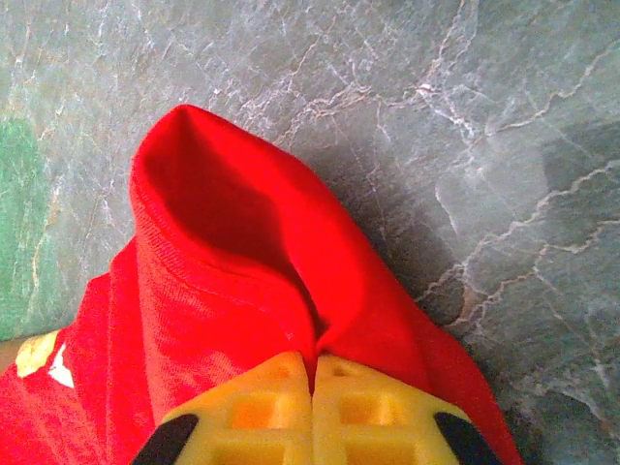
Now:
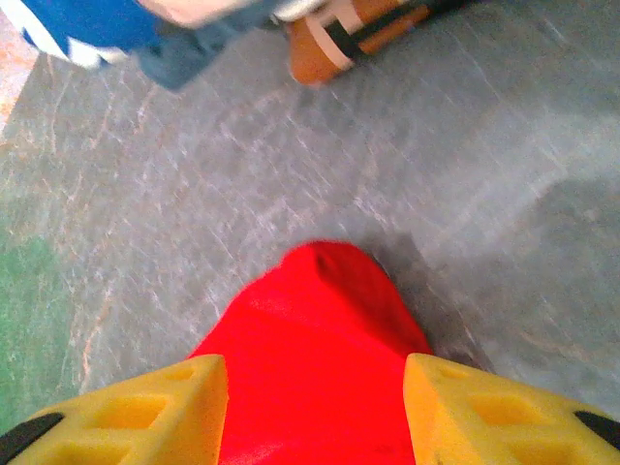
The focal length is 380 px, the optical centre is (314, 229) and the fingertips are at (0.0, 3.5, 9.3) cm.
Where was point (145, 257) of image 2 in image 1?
[97, 150]
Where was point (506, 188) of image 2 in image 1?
out of view
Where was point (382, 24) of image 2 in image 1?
out of view
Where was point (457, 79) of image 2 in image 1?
out of view
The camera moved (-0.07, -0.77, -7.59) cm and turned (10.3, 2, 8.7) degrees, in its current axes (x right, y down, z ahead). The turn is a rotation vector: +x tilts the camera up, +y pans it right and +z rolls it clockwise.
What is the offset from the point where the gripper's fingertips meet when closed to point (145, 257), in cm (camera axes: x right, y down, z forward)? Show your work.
In image 1: (97, 150)
Lens distortion: small
Corrected for the turn = (97, 150) rotated by (-10.3, -2, -8.7) degrees = (78, 253)
Parallax in x = 78 - 145 = -67 px
Pixels from centre = 78 - 314 = -236 px
Depth = (focal length × move right - pixels from centre × move ahead) / parallax = (380 × (-0.07) - (-236) × (-7.59)) / (-67) = (-26.6 - 1791.24) / (-67) = -1817.84 / (-67) = 27.1 cm
Right of the camera = (x - centre x) × depth / focal length = (145 - 314) × 27.1 / 380 = -12.1 cm
Down from the camera = (y - centre y) × depth / focal length = (257 - 229) × 27.1 / 380 = 2.0 cm
From the fingertips = (right, down, depth) - fingertips = (-12.1, 2.0, 27.1) - (0.0, 3.5, 9.3) = (-12.1, -1.5, 17.8) cm
Between the fingers? no
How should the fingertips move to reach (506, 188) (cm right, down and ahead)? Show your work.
In image 1: out of view, so can't triangulate
Depth ≈ 13.8 cm
Right of the camera = (x - centre x) × depth / focal length = (506 - 314) × 13.8 / 380 = 7.0 cm
Down from the camera = (y - centre y) × depth / focal length = (188 - 229) × 13.8 / 380 = -1.5 cm
From the fingertips = (right, down, depth) - fingertips = (7.0, -1.5, 13.8) - (0.0, 3.5, 9.3) = (7.0, -5.0, 4.5) cm
Between the fingers? no
